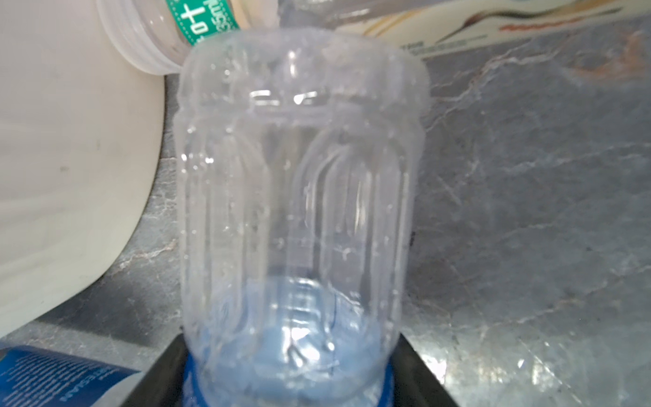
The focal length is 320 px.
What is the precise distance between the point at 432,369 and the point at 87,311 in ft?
0.547

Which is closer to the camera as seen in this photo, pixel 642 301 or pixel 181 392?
pixel 181 392

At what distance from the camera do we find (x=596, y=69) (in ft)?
0.335

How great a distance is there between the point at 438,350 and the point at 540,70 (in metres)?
0.095

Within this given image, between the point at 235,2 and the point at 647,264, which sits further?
the point at 647,264

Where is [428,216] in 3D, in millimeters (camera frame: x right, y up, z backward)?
(35, -3, -119)

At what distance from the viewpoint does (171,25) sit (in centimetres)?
8.6

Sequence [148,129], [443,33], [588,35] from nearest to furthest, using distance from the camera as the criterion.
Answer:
[443,33] < [588,35] < [148,129]

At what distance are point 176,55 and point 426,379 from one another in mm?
112

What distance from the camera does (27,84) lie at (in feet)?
0.238

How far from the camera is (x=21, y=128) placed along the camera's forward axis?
0.073 metres

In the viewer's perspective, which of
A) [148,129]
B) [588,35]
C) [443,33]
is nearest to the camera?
[443,33]

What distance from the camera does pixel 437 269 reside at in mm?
121

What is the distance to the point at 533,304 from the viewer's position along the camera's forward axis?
4.63 inches

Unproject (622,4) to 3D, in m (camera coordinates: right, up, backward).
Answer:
(0.061, 0.039, -0.071)

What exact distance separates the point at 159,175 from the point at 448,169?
0.120 m

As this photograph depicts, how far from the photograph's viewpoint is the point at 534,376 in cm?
12.2

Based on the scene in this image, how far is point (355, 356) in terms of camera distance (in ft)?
0.253

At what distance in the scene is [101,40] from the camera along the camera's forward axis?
93 millimetres

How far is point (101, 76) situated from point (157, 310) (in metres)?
0.103

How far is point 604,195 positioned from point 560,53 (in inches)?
1.68

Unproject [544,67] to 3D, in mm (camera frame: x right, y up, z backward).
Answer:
(67, 40, -104)

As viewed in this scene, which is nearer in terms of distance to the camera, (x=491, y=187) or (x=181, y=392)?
(x=181, y=392)
